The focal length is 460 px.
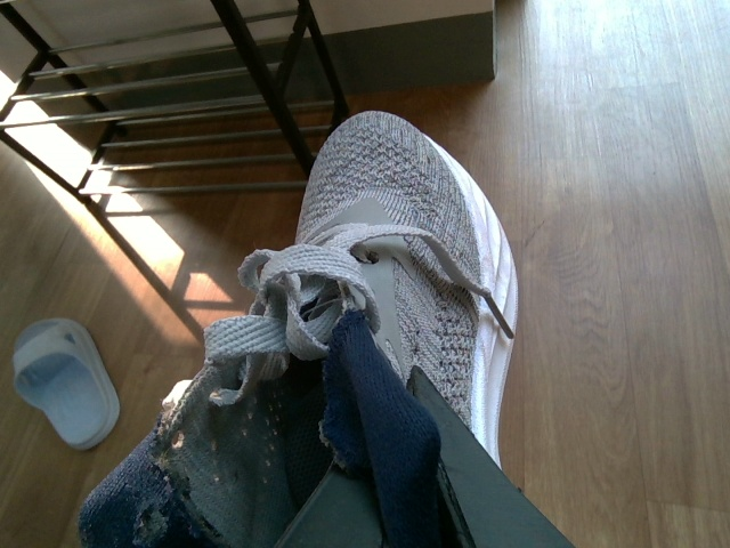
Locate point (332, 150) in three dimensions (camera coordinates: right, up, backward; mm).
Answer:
(-14, 56, -195)

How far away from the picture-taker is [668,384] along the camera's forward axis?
1.625 ft

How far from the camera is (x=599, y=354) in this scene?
0.524 meters

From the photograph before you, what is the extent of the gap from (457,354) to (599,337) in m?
0.474

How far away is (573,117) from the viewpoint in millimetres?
688

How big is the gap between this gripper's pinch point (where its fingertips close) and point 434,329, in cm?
3.4

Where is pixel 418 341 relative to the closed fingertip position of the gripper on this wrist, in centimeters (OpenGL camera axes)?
(0.7, 0.5, -2.5)

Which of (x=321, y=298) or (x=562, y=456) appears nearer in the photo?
(x=321, y=298)

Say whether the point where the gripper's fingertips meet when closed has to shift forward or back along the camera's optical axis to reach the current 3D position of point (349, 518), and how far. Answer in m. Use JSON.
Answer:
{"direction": "back", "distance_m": 0.042}

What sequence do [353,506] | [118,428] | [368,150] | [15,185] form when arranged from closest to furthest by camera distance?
[353,506]
[368,150]
[118,428]
[15,185]

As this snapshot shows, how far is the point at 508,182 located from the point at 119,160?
2.526ft

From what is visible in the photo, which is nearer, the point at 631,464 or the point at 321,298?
the point at 321,298

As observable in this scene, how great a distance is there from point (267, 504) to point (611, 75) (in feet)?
2.711

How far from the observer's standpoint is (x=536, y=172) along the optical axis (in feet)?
2.144

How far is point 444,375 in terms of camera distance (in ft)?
0.413

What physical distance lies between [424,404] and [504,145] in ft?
2.238

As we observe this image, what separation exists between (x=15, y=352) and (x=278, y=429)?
0.844 meters

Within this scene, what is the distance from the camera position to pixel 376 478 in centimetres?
6.3

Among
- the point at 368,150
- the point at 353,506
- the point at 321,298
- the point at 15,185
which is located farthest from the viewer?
the point at 15,185

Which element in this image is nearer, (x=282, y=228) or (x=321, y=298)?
(x=321, y=298)

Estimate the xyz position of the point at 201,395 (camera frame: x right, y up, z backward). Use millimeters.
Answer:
(-32, -23, -88)

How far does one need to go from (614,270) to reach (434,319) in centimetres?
52.0

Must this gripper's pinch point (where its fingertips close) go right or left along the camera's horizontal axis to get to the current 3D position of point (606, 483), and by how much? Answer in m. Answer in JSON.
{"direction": "right", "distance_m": 0.242}

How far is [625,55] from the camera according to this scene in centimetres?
72.8

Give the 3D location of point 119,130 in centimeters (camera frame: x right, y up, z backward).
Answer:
(-53.7, 32.4, -98.3)

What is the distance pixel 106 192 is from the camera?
85.5cm

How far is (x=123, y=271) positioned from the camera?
30.28 inches
